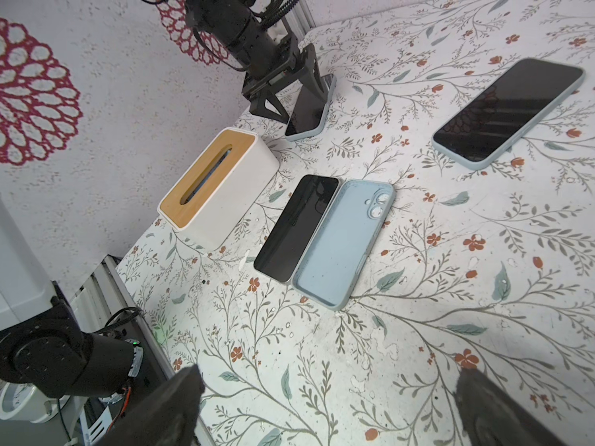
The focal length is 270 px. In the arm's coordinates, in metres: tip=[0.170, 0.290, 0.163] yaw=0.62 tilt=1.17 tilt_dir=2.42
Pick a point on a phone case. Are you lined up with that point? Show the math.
Phone case: pixel (324, 277)
Where the gripper would land if lowered straight down: (423, 420)
Offset right in the picture ≈ -0.083 m
Offset up in the picture ≈ 0.128 m
Picture right, in the arm's axes = (cos(yaw), sin(yaw)) = (cos(0.62), sin(0.62)) = (0.814, 0.581)
Picture up, in the arm's axes = (-sin(yaw), cos(yaw)) = (-0.581, 0.814)
Move = offset right × picture right + offset up × picture up = -0.083 × (0.814, 0.581) + 0.128 × (-0.581, 0.814) = (-0.142, 0.056) m
New position = tip + move = (0.170, 0.290) + (-0.142, 0.056) = (0.028, 0.346) m
Distance to move = √((-0.142)² + 0.056²) = 0.153 m
Lined up (within 0.02 m)? 0.153 ≥ 0.02, so no
